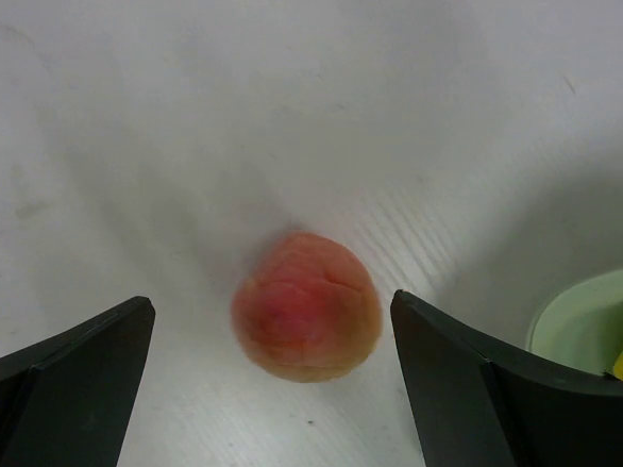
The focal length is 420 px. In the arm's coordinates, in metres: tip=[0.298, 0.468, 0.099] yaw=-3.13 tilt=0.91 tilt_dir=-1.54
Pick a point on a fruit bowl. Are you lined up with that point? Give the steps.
Fruit bowl: at (582, 320)
Where the gripper would land if lowered vertically: (274, 298)
Offset right in the image: about 0.137 m
Offset up in the image: about -0.013 m
Image right, in the arm's axes = (cos(yaw), sin(yaw)) = (cos(-3.13), sin(-3.13)) = (-1.000, -0.012)
Image up, in the arm's axes = (-sin(yaw), cos(yaw)) = (0.012, -1.000)
Move = offset right * image right + offset up * image up = 0.137 * (-1.000, -0.012) + (-0.013) * (0.012, -1.000) = (-0.137, 0.011) m
Goal = tip + move = (0.298, 0.468) + (-0.137, 0.011) = (0.161, 0.479) m
Distance to move = sqrt((-0.137)^2 + 0.011^2) = 0.137 m
Lined up (within 0.02 m)? 0.137 >= 0.02, so no
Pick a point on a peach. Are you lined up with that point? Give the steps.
Peach: at (307, 307)
Where the gripper would land if lowered vertically: (274, 298)
Offset right in the image: about 0.014 m
Offset up in the image: about -0.003 m
Image right, in the arm's axes = (cos(yaw), sin(yaw)) = (cos(-3.13), sin(-3.13)) = (-1.000, -0.012)
Image up, in the arm's axes = (-sin(yaw), cos(yaw)) = (0.012, -1.000)
Move = offset right * image right + offset up * image up = 0.014 * (-1.000, -0.012) + (-0.003) * (0.012, -1.000) = (-0.014, 0.003) m
Goal = tip + move = (0.298, 0.468) + (-0.014, 0.003) = (0.284, 0.471) m
Distance to move = sqrt((-0.014)^2 + 0.003^2) = 0.014 m
Lined up (within 0.02 m)? 0.014 < 0.02, so yes
